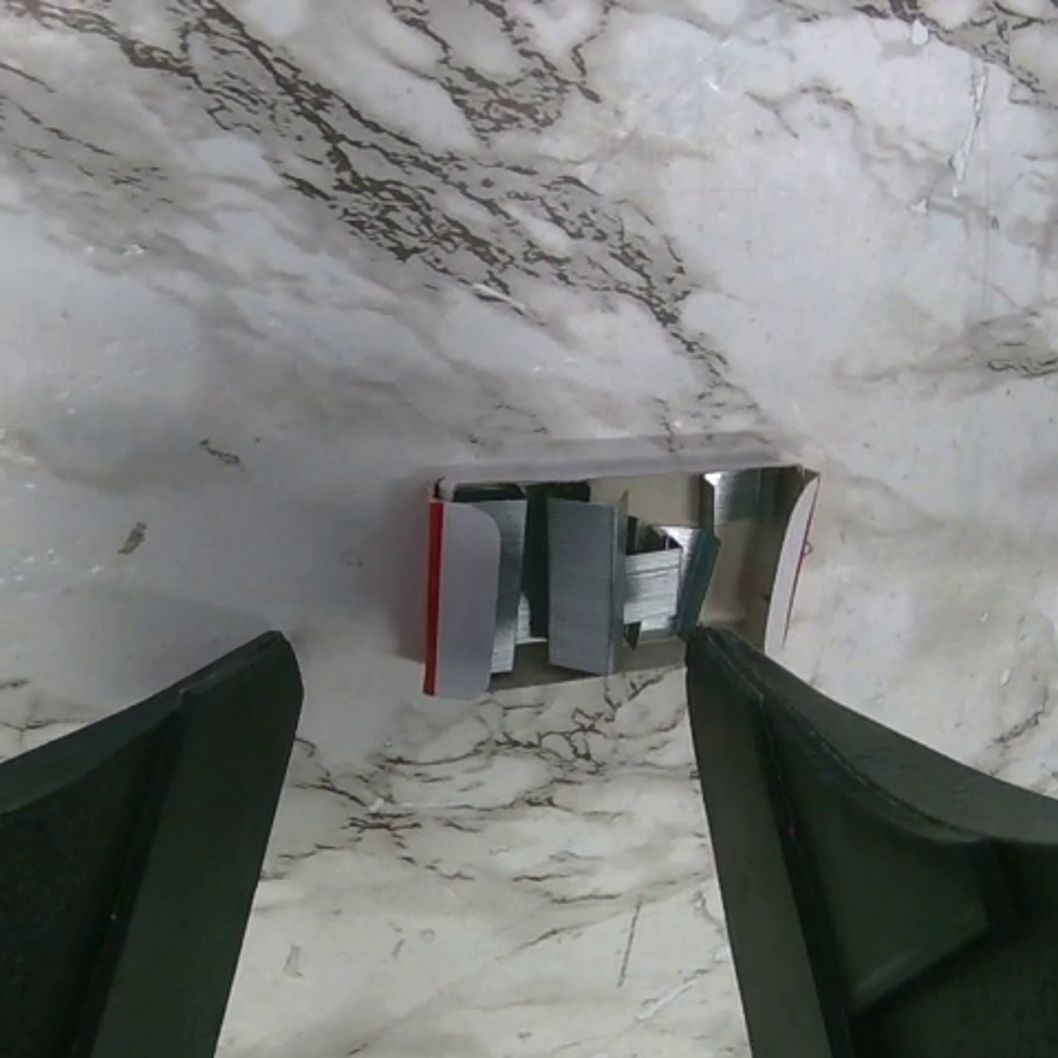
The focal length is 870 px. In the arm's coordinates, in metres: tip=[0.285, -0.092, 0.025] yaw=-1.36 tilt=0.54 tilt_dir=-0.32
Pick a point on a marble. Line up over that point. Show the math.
Marble: at (184, 274)
Where the gripper would land: (488, 642)
Offset right in the image ~ -0.041 m
Offset up in the image ~ 0.062 m
Image right, in the arm's axes = (cos(yaw), sin(yaw)) = (cos(-1.36), sin(-1.36)) = (0.209, -0.978)
Image up, in the arm's axes = (-sin(yaw), cos(yaw)) = (0.978, 0.209)
Move = offset right * image right + offset up * image up = -0.041 * (0.209, -0.978) + 0.062 * (0.978, 0.209) = (0.052, 0.053) m
Target = tip + move = (0.285, -0.092) + (0.052, 0.053) = (0.337, -0.039) m
Distance to move = sqrt(0.052**2 + 0.053**2) = 0.074 m
Already lined up (within 0.02 m)? 0.074 >= 0.02, so no
